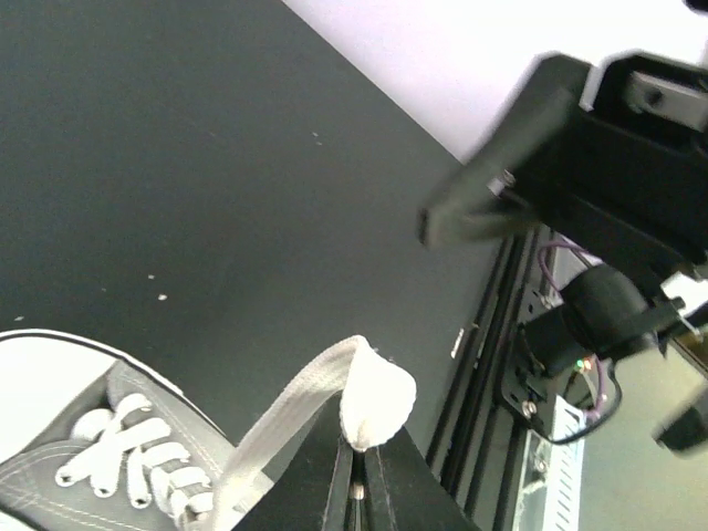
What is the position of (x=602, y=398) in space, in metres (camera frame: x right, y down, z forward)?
(0.297, 0.156, 0.515)

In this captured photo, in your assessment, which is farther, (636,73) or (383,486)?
(636,73)

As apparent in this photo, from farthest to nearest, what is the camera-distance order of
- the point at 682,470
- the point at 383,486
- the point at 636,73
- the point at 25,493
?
the point at 682,470 → the point at 25,493 → the point at 636,73 → the point at 383,486

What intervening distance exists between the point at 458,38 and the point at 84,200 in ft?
1.728

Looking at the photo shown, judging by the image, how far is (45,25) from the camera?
14.82 inches

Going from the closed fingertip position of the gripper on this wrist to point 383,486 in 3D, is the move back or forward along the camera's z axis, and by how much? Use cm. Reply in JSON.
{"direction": "back", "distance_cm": 3.9}

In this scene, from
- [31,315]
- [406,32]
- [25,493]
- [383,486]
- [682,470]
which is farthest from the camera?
[406,32]

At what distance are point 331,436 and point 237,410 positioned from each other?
23.5cm

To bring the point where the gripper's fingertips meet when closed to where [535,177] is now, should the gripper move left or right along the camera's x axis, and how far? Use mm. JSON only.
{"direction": "right", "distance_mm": 67}

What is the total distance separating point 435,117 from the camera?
67.7cm

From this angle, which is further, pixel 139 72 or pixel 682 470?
pixel 682 470

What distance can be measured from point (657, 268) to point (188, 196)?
0.326 m

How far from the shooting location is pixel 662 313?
1.210 feet

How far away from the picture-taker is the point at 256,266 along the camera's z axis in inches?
14.07

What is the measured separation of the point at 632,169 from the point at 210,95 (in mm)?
410

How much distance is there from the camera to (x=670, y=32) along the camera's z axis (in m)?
0.519

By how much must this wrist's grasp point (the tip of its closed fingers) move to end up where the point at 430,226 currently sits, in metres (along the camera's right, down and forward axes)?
(0.022, -0.046, 0.032)

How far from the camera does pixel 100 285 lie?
0.280m

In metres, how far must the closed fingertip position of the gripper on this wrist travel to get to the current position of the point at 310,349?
0.251

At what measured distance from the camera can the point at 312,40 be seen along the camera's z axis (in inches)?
25.14

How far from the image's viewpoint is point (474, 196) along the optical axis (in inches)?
5.14

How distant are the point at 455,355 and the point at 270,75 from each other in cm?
39.1

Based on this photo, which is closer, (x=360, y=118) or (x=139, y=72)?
(x=139, y=72)

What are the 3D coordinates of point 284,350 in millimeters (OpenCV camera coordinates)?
(-53, 61, 329)

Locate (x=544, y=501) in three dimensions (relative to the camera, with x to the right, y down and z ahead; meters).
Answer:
(0.167, 0.205, 0.378)

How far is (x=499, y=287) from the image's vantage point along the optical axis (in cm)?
54.3

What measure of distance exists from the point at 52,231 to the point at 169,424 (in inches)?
6.52
